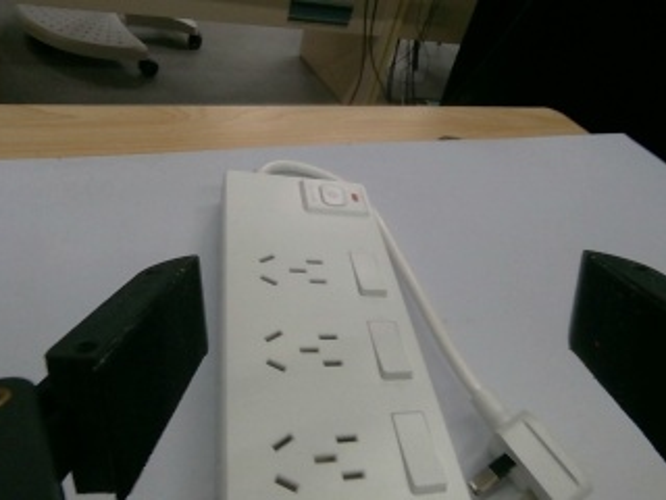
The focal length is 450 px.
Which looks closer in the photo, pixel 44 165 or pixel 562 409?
pixel 562 409

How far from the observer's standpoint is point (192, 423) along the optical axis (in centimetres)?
18.0

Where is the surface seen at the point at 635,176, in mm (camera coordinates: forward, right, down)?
(465, 318, -78)

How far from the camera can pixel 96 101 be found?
1.44 meters

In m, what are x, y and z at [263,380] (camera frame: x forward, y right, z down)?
(0.172, -0.026, 0.049)

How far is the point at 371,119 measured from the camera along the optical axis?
44.8 cm

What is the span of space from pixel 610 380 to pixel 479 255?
8.70 inches

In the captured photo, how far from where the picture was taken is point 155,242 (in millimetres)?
241

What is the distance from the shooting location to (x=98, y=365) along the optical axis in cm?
6.3

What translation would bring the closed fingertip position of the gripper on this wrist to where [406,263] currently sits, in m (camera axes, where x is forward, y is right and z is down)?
(0.143, 0.030, 0.000)

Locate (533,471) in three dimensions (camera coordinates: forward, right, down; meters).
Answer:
(0.164, 0.074, 0.082)

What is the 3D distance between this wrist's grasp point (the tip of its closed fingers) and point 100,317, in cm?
6.3

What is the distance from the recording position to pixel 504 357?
0.24 meters

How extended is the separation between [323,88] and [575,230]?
1.70 m

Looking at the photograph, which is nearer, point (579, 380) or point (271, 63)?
point (579, 380)

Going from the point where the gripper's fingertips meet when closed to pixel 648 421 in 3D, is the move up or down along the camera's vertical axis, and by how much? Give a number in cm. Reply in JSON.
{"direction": "down", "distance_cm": 2.3}

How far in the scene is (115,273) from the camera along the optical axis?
22.2cm

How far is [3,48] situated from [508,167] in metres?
1.80

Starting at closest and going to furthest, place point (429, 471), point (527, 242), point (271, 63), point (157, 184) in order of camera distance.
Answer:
point (429, 471), point (157, 184), point (527, 242), point (271, 63)

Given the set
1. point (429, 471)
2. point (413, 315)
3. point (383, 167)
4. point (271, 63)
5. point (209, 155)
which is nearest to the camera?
point (429, 471)

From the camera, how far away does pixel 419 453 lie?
16.5 centimetres

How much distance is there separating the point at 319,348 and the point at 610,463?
15.4 cm

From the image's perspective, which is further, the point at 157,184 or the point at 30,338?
the point at 157,184

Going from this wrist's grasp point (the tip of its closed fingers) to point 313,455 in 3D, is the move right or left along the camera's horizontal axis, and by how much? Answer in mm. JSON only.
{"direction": "left", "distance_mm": 19}

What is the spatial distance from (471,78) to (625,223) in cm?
102.9

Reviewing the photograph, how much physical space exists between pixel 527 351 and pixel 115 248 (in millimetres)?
229

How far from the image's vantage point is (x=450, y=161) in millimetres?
385
